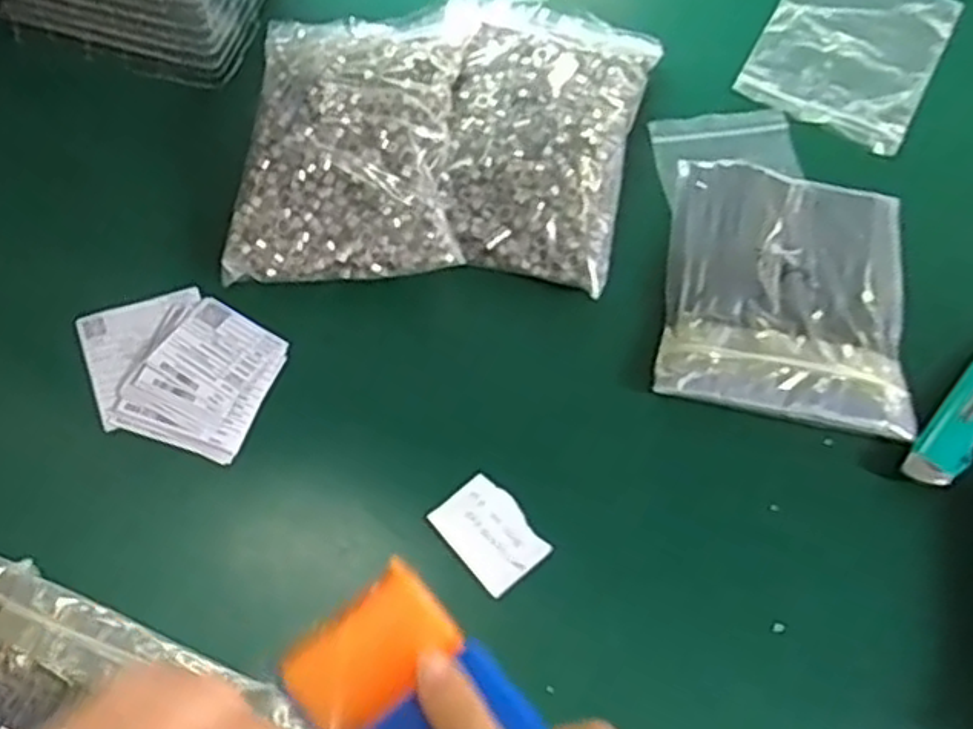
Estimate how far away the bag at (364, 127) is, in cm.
59.8
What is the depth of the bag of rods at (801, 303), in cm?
57.3
